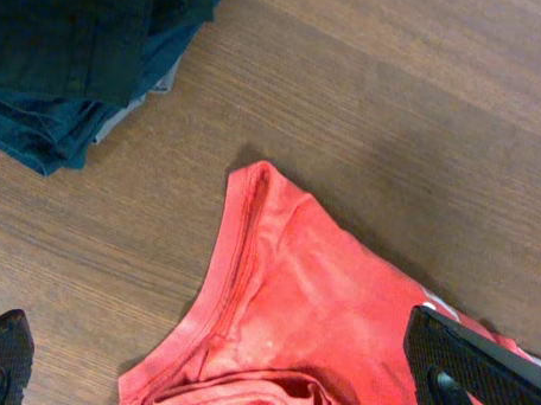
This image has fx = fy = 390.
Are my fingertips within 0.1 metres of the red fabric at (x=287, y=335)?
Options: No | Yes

No

